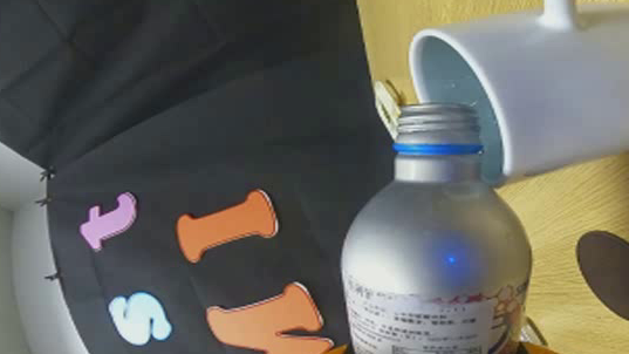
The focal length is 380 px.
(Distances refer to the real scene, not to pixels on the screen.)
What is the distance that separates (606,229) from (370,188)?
61.2cm

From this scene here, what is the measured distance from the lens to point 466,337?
9.4cm

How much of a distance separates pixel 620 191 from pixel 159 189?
34.13 inches

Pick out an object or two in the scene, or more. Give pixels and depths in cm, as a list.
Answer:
- silver bottle (435, 272): 9.3 cm
- white cup (566, 84): 7.6 cm
- dark round coaster (620, 277): 15.7 cm

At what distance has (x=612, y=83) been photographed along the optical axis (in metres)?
0.074

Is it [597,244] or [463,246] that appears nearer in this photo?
[463,246]

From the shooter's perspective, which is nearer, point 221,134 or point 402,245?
point 402,245

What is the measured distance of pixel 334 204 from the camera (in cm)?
77.3

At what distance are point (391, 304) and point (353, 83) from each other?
74.2 centimetres

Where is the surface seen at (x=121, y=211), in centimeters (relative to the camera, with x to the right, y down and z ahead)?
(-47.7, 7.7, 84.6)

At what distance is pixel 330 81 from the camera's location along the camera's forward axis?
2.603 ft

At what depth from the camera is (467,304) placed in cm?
9.2

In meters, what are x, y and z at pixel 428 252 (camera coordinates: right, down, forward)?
(0.029, 0.023, 0.095)

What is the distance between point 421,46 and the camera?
0.111 metres

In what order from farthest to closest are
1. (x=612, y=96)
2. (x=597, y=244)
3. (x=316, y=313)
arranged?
(x=316, y=313) > (x=597, y=244) > (x=612, y=96)

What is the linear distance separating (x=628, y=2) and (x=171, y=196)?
87.0 centimetres

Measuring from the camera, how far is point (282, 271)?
75.4 centimetres

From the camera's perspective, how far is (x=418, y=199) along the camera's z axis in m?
0.103
